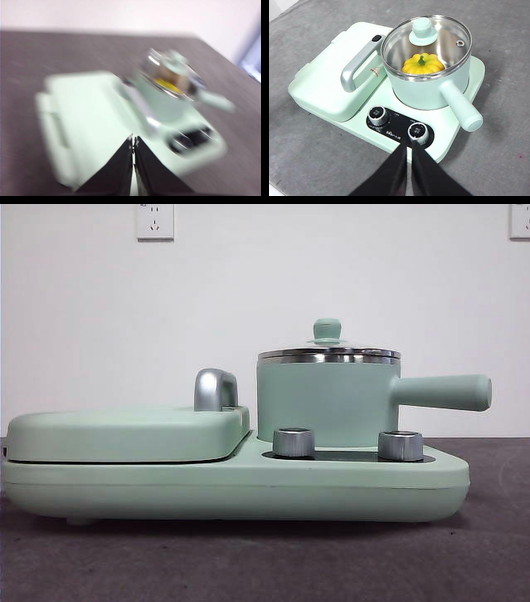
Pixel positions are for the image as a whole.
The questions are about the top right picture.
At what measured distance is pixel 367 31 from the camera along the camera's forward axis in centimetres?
53.3

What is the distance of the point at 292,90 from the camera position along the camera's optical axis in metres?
0.462

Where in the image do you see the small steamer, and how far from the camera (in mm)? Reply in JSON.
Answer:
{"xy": [429, 88], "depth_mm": 353}

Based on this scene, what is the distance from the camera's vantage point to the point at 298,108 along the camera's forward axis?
55.0 cm

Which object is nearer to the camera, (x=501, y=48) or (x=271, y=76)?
(x=501, y=48)

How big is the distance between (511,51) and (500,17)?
0.138 metres

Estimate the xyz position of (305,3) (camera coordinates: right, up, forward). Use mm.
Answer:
(-368, 373, 894)

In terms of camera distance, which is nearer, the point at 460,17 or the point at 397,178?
the point at 397,178

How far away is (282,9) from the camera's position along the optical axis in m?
1.473

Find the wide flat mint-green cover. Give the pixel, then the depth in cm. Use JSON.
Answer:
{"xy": [330, 83], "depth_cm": 44.7}

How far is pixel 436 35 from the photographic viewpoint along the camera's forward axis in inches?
13.86

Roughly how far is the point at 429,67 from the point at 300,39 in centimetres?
52.9

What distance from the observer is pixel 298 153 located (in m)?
0.472

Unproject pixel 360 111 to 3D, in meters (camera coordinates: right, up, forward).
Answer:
(-0.075, -0.025, 0.433)

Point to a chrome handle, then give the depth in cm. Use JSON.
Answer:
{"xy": [356, 65], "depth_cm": 41.7}

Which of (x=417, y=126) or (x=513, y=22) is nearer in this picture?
(x=417, y=126)

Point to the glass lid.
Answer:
(430,38)

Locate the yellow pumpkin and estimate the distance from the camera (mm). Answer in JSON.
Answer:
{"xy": [423, 65], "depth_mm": 392}

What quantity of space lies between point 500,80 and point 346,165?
1.192ft

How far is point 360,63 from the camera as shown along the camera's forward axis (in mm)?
422

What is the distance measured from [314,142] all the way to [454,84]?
31.8cm

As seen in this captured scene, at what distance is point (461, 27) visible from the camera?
0.365 meters
